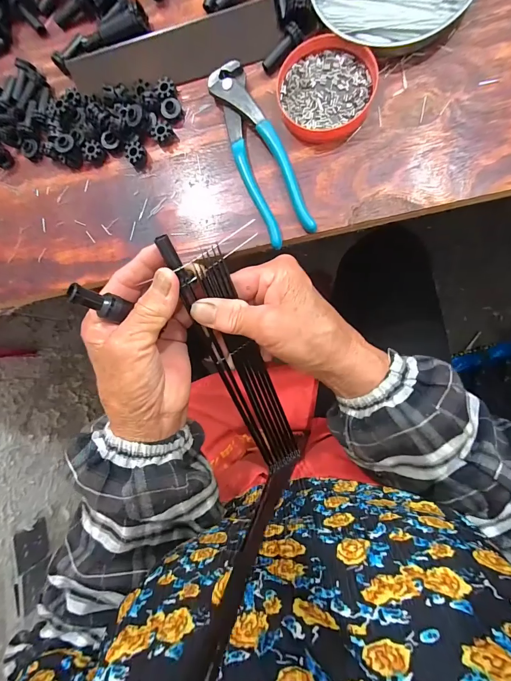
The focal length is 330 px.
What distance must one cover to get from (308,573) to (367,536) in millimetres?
44

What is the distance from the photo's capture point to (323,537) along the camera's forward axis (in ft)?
0.703

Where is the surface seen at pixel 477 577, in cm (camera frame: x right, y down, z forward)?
(11.1, 11.9, 16.7)

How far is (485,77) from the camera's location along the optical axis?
10.55 inches

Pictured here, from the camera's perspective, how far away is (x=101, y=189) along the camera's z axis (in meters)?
0.323

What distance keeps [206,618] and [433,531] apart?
0.138 meters

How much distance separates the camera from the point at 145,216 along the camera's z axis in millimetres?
314

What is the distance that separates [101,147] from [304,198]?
200 mm

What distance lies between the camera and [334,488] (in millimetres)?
274

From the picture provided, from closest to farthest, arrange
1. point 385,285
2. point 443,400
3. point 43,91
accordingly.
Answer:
point 443,400 < point 43,91 < point 385,285

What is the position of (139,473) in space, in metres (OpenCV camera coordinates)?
(-0.078, 0.090, 0.226)

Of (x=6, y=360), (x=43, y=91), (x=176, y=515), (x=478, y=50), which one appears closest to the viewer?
(x=176, y=515)

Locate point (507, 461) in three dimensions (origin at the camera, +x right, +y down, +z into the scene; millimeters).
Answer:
(171, 82, 226)

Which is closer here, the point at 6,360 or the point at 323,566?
the point at 323,566

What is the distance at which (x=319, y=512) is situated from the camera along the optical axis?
25.1cm

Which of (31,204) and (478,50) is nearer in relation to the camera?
(478,50)

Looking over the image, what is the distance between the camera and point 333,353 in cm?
22.6

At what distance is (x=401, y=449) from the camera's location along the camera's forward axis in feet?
0.763

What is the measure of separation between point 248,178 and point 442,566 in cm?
30.1

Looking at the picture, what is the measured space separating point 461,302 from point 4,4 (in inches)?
43.73

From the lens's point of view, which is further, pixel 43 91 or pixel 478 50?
pixel 43 91

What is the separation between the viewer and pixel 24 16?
1.096 feet

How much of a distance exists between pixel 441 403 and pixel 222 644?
0.597ft
